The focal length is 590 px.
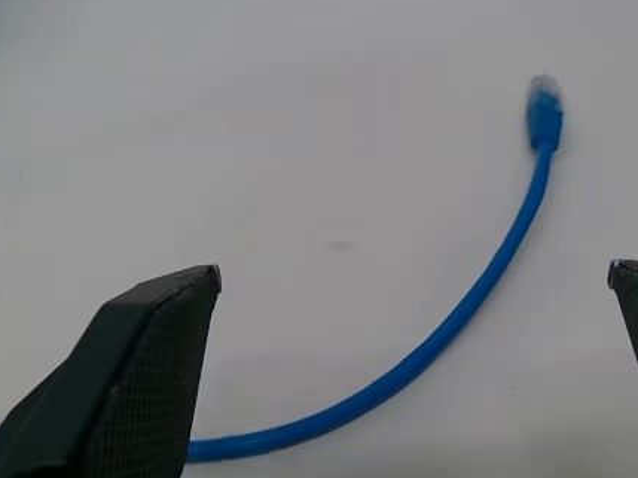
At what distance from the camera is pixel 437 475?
0.414 feet

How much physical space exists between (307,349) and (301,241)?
36 mm

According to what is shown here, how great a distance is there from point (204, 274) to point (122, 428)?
3.8 cm

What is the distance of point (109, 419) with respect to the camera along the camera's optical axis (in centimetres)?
6.3

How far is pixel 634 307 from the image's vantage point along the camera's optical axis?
3.59 inches

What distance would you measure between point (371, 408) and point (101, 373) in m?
0.084

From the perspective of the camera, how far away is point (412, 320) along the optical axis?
0.155 meters

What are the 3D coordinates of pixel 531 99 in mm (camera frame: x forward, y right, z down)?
(202, 75, -50)

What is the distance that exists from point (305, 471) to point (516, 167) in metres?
0.121

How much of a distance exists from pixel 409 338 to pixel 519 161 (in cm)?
8.1

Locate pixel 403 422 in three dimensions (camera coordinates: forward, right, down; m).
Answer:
(0.137, 0.020, 0.043)

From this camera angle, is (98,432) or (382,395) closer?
(98,432)

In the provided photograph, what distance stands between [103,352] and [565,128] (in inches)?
7.30

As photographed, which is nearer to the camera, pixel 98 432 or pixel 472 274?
pixel 98 432

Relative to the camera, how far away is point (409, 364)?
5.64 inches

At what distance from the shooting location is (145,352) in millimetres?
71

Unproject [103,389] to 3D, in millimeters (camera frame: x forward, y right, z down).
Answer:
(64, -23, 16)

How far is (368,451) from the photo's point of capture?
0.430 feet

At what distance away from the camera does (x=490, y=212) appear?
0.592ft

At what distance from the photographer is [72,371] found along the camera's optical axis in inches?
2.60
